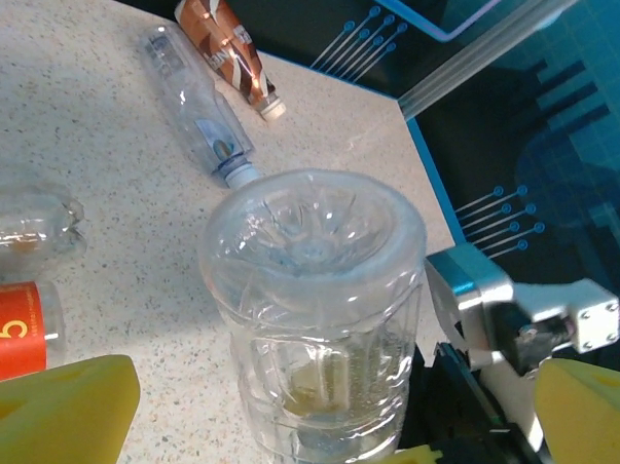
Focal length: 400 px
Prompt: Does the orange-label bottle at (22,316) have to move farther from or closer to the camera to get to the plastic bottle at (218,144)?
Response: farther

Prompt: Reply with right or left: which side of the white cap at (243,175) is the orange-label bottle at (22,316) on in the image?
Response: left

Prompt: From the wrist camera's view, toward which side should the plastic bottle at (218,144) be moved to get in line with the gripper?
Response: right

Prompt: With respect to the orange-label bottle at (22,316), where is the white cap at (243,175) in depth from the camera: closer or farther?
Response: farther

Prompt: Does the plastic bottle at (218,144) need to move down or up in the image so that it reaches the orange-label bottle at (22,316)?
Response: down

